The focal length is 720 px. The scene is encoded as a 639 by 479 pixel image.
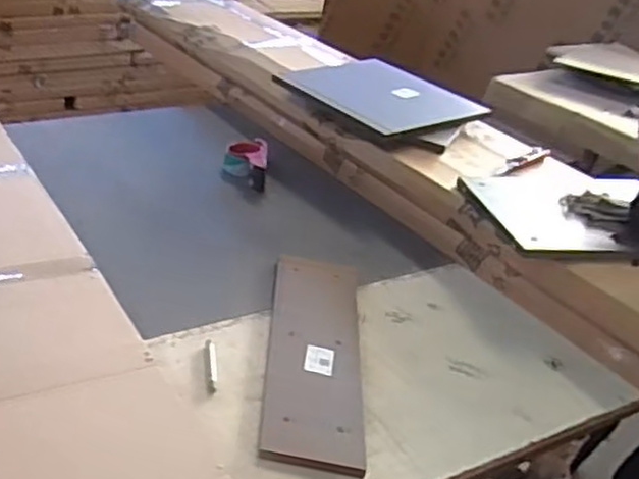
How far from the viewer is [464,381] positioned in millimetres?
1139

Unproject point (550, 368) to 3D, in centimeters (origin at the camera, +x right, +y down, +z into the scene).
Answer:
(34.8, 20.1, 119.7)

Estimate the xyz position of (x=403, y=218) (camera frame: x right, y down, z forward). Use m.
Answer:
(0.156, -0.040, 1.466)

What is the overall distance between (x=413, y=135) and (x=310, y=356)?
0.600m

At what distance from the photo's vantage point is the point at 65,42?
8.438 ft

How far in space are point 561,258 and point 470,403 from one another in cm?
31.2

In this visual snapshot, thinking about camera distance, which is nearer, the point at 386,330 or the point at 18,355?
the point at 18,355

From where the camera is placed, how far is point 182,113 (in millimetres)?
1835

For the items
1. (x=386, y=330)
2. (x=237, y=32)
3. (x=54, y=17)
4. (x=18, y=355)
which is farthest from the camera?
(x=54, y=17)

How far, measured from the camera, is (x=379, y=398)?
1.052 m

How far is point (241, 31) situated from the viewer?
1.991 metres

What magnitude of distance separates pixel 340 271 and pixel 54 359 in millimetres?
559

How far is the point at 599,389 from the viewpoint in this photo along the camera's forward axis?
117.5 centimetres

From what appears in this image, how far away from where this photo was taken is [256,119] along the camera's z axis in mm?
1792

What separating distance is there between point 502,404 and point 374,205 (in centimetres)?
53.7

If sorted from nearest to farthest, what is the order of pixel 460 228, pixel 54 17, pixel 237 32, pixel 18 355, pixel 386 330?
pixel 18 355, pixel 386 330, pixel 460 228, pixel 237 32, pixel 54 17

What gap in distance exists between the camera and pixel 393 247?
1.403 meters

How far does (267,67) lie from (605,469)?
47.08 inches

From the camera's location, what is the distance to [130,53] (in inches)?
108.55

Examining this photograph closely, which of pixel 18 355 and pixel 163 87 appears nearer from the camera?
pixel 18 355

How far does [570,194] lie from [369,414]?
0.621 meters

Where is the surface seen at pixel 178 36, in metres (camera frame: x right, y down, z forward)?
(-0.376, -0.544, 1.894)

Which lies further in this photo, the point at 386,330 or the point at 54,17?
the point at 54,17
